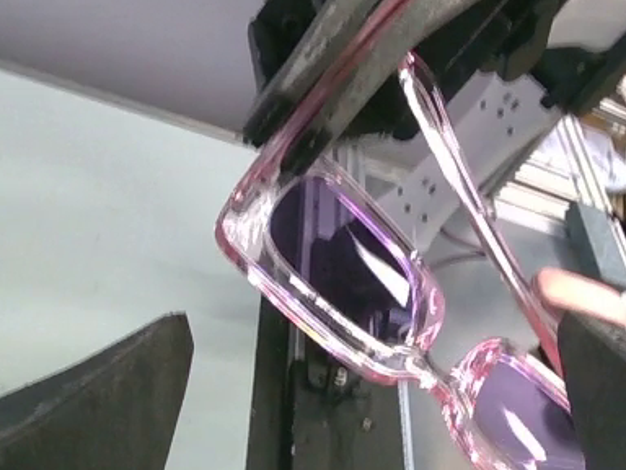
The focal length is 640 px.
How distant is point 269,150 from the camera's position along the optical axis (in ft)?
0.44

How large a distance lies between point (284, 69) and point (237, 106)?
30.47 inches

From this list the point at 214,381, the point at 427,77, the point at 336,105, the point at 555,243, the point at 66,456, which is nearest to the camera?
the point at 66,456

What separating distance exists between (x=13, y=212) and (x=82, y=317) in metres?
0.14

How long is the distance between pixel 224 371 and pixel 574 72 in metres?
0.42

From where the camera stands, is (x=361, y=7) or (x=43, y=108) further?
(x=43, y=108)

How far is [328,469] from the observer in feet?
1.97

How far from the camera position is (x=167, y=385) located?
0.446ft

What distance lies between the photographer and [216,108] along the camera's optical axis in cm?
89.7

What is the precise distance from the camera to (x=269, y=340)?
678mm

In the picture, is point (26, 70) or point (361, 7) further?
point (26, 70)

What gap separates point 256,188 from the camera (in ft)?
0.48

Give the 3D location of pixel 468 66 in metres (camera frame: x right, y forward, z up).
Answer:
(0.050, 0.199, 0.054)

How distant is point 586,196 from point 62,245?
0.87 m

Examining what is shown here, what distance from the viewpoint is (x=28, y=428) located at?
8.5cm

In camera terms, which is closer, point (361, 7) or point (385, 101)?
point (361, 7)

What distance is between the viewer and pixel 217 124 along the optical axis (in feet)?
2.99

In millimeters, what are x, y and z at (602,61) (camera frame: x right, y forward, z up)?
(235, 494, 141)

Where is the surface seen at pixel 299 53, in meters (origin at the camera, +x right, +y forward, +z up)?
(-0.003, 0.133, 0.038)

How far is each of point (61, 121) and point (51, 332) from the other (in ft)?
0.92

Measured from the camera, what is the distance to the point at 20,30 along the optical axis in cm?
82.3

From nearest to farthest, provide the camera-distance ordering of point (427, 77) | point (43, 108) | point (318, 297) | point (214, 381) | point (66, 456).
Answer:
point (66, 456) → point (318, 297) → point (427, 77) → point (214, 381) → point (43, 108)

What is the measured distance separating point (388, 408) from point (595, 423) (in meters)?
0.57
